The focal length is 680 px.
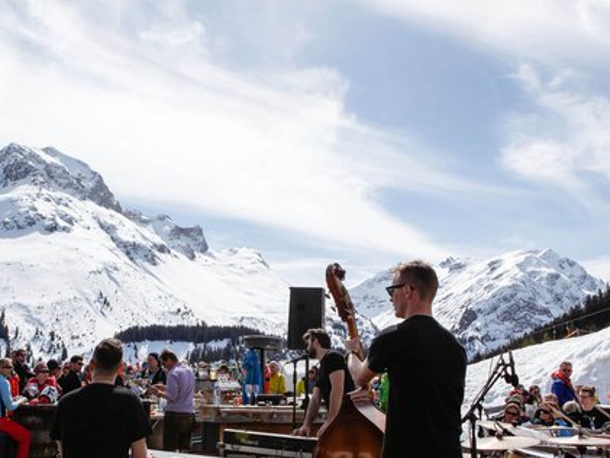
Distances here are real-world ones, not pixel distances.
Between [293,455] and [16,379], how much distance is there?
598cm

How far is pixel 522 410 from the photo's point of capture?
11.0m

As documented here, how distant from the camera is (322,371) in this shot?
598 cm

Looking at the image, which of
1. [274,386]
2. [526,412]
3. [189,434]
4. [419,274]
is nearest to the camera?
[419,274]

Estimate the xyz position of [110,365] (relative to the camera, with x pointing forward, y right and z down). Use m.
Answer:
(4.23, -1.23, 0.87)

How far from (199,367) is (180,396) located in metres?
10.1

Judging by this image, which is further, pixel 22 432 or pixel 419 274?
pixel 22 432

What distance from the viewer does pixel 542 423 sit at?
32.7 ft

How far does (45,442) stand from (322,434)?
15.6 feet

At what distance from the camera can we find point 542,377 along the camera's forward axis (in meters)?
21.6

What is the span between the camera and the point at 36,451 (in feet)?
27.0

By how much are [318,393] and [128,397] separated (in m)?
2.64

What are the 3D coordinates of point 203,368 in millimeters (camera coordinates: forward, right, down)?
(18670, -2816, 3883)

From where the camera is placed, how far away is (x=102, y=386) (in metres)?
4.20

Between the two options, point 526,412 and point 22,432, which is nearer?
point 22,432

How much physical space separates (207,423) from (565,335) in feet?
79.5

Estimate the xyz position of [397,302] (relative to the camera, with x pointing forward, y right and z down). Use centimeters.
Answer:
(407, 54, 43)

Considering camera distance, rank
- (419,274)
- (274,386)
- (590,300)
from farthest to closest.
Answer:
1. (590,300)
2. (274,386)
3. (419,274)

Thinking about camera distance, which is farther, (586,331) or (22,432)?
(586,331)

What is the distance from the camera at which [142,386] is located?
15410 millimetres

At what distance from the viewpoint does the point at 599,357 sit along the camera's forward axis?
20856 mm

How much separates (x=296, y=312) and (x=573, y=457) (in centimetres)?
557

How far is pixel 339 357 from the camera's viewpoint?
19.5 ft
